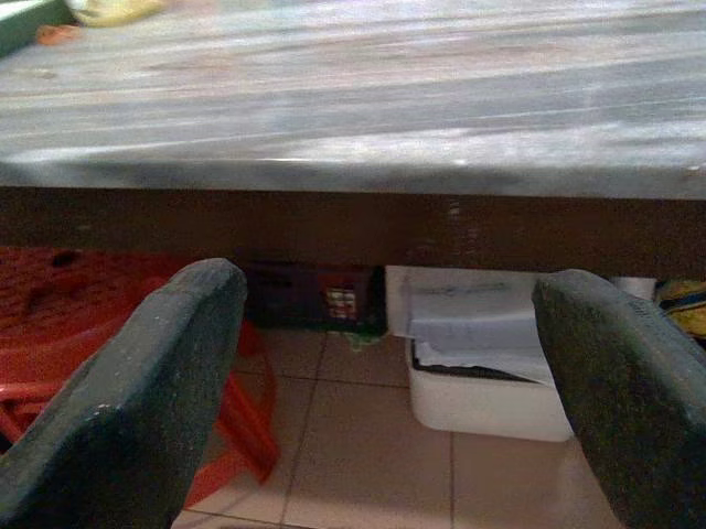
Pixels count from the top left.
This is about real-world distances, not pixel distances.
The distance of the spot at pixel (x=248, y=114) from the spot at pixel (x=373, y=456) is about 29.7 inches.
Between the spot at pixel (x=248, y=114) and the spot at pixel (x=202, y=310), the lens is nearest to the spot at pixel (x=202, y=310).
In this image, the depth of the spot at pixel (x=373, y=456) is roughly 32.2 inches.
Depth-wise, of the spot at pixel (x=284, y=135) and the spot at pixel (x=322, y=20), the nearer is the spot at pixel (x=284, y=135).
